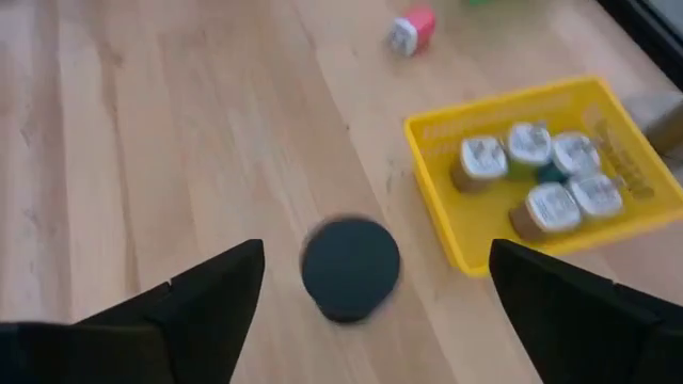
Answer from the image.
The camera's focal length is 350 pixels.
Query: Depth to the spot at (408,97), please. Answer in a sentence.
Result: The spot at (408,97) lies at roughly 12.3 inches from the camera.
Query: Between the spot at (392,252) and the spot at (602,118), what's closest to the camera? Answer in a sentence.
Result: Measured from the camera, the closer of the spot at (392,252) and the spot at (602,118) is the spot at (392,252).
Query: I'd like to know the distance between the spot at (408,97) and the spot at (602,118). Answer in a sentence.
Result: The straight-line distance between the spot at (408,97) and the spot at (602,118) is 5.8 inches.
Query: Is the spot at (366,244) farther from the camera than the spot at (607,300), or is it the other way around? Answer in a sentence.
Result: Of the spot at (366,244) and the spot at (607,300), the one sitting further away is the spot at (366,244).
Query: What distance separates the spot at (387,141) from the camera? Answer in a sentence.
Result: The camera is separated from the spot at (387,141) by 11.6 inches.
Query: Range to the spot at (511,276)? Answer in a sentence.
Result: The spot at (511,276) has a depth from the camera of 3.7 inches.
